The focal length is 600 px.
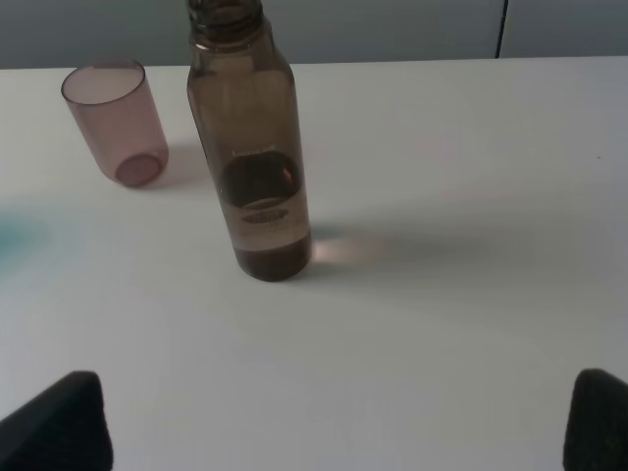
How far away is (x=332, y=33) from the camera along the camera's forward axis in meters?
0.823

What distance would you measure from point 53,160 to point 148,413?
300mm

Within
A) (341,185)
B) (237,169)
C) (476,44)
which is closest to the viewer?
(237,169)

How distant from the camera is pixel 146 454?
15.88 inches

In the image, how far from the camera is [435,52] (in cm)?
83.2

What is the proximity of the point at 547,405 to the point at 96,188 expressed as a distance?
43.0 cm

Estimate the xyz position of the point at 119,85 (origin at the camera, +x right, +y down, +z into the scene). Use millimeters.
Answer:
(-184, -141, 563)

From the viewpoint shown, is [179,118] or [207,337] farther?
[179,118]

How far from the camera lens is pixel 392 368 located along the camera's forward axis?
43.7 cm

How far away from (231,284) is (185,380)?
0.291 ft

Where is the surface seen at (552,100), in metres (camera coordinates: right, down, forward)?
(0.249, -0.143, 0.635)

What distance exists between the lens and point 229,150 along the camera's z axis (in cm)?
37.8

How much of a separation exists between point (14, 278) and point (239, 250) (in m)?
0.197

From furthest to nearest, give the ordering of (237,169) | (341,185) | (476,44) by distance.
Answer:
(476,44) > (341,185) > (237,169)

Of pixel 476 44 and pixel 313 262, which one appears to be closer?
pixel 313 262

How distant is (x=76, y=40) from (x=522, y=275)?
27.67 inches

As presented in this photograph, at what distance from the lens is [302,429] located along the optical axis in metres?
0.410

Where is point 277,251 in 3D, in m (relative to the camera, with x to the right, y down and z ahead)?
(-0.030, 0.012, 0.463)

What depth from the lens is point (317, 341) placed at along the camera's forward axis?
1.490ft

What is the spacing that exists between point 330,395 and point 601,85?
1.514ft

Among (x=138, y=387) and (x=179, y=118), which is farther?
(x=179, y=118)

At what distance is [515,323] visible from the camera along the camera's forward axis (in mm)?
458

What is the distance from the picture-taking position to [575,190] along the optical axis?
0.547m
